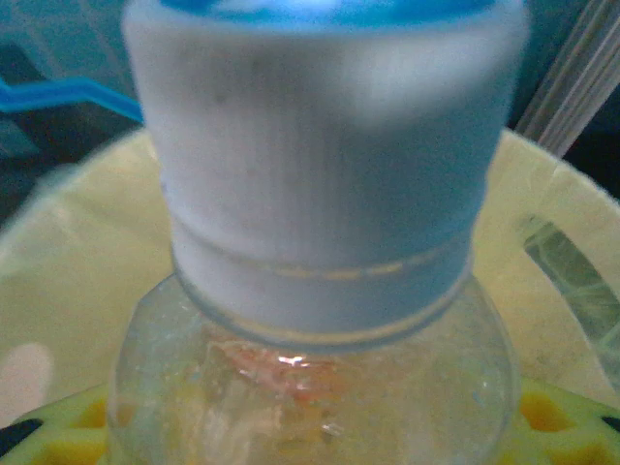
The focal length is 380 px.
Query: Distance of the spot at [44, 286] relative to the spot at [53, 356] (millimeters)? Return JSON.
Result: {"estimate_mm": 28}
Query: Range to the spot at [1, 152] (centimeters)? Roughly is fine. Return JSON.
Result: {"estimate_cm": 30}
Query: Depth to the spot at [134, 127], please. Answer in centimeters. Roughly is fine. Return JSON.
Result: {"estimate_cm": 30}
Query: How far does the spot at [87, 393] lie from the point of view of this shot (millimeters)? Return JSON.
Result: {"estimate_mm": 84}
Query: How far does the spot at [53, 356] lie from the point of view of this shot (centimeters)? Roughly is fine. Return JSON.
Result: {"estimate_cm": 15}
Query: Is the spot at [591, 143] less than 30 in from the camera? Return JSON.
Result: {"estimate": true}
